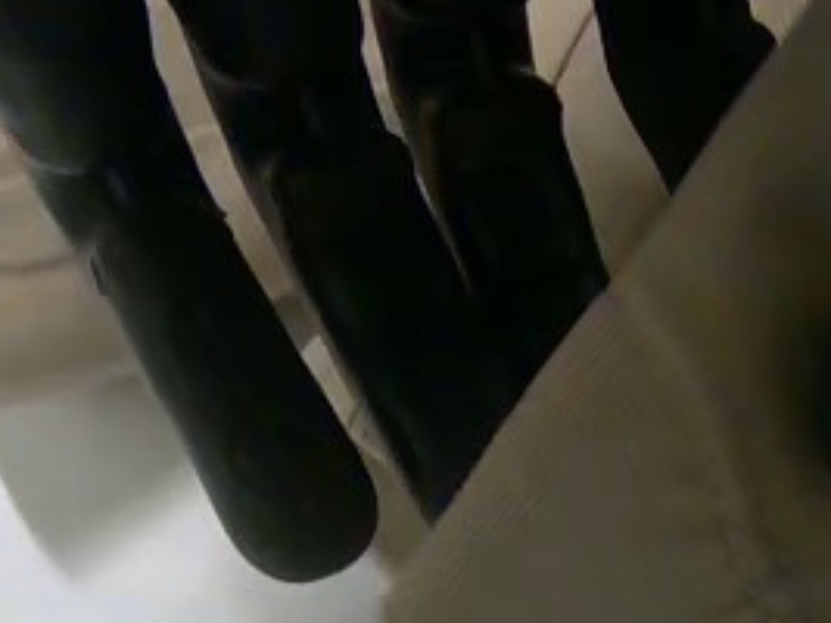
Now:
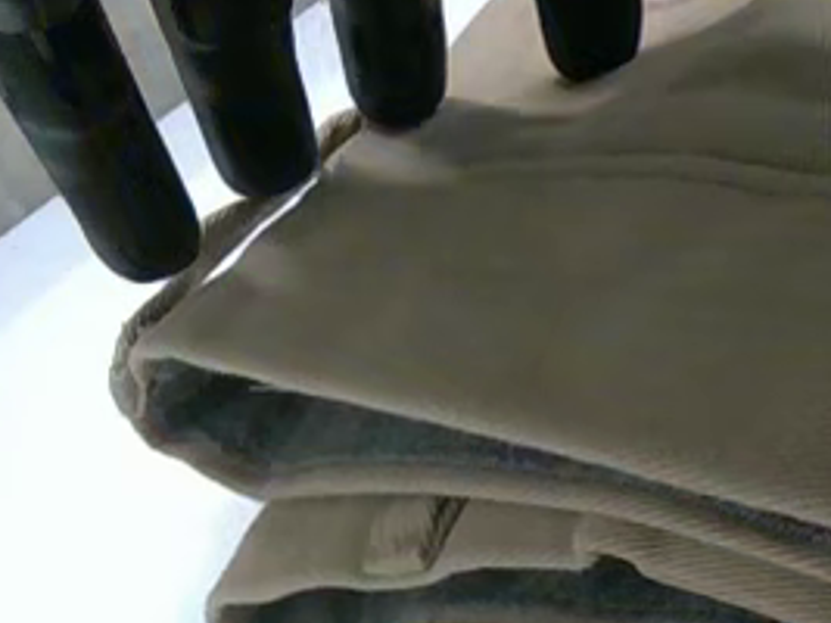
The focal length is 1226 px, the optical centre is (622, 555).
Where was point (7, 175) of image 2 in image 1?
out of view
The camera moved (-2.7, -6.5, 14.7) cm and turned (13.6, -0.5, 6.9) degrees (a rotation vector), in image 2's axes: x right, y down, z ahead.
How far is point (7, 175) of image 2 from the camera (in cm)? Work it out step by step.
Same point in image 1: out of view, so can't triangulate
Estimated depth ≈ 57.5 cm
